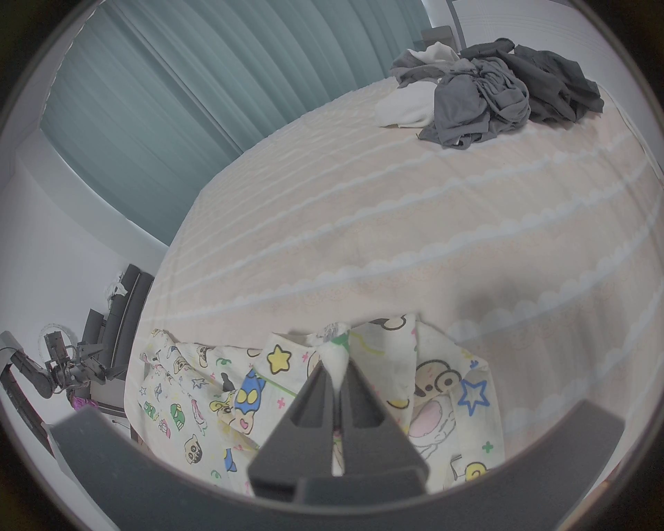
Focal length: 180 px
The front-to-back separation from the point at (388, 217) back to the point at (230, 129) is 82.3 cm.
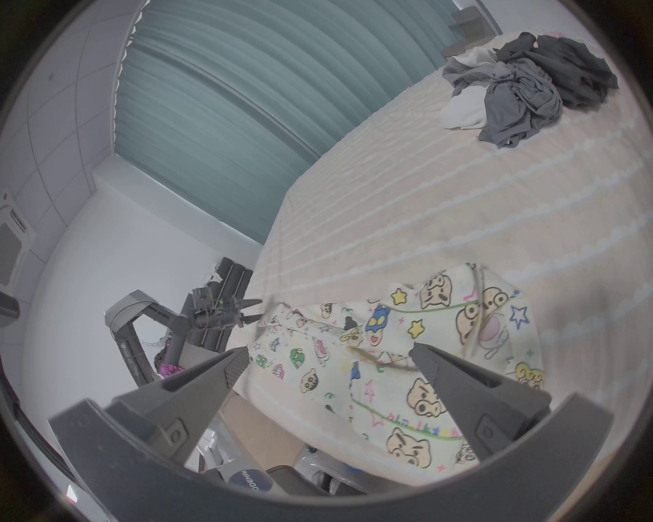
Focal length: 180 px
The front-to-back separation from the point at (428, 124) back to the point at (247, 202) is 157.5 cm.
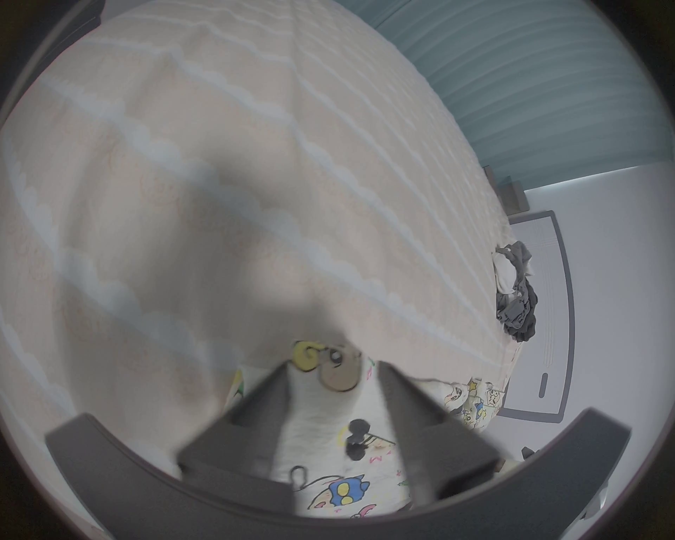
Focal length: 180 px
The front-to-back separation from the point at (328, 246) back to the point at (460, 242) is 17.8 cm.
